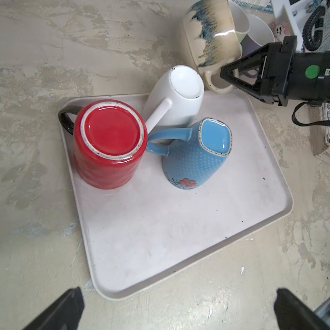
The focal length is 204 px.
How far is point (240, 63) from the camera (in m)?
0.306
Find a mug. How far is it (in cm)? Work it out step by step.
Location: (209, 31)
Opposite edges: (182, 55), (239, 39)
Size in the image = √((239 - 182)² + (55 - 39)²) = 59 px
Real size ≈ 10.1 cm
Depth = focal length × real size / size in the image = 204 × 10.1 / 59 = 34.9 cm
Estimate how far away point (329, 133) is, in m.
0.494
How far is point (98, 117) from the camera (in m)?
0.220
